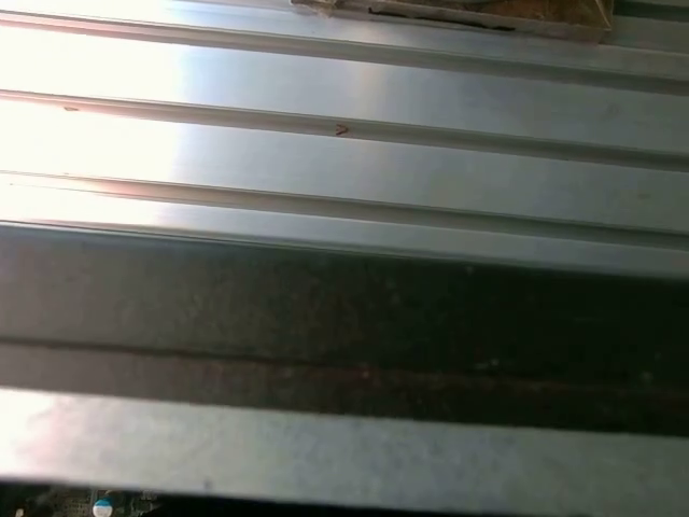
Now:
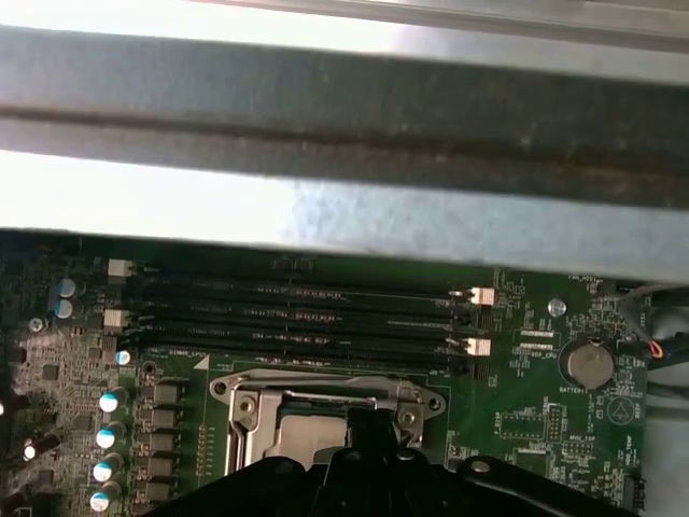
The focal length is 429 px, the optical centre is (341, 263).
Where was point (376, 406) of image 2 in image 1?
hidden
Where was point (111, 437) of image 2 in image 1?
[109, 508]
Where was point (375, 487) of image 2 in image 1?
out of view
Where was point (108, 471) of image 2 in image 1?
out of view
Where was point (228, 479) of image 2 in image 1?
out of view
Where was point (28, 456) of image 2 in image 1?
out of view
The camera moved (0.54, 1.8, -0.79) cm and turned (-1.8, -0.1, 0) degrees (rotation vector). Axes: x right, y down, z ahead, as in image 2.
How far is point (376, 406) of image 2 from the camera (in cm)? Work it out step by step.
Same point in image 1: hidden, so can't triangulate
Estimated depth ≈ 18.1 cm
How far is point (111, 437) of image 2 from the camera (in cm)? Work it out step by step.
Same point in image 1: (109, 508)
Lens distortion: small
Without the rotation = (109, 508) rotated by (1.8, 0.1, 0) degrees = (114, 490)
Disparity in y = 490 - 437 = 53 px
Pixels from centre = 490 - 263 = 227 px
Depth = (focal length · move down - pixels from centre · move ahead) / disparity = (429 · 1.8 - 227 · (-0.79)) / 53 = (772.2 - (-179.33)) / 53 = 951.53 / 53 = 18.0 cm
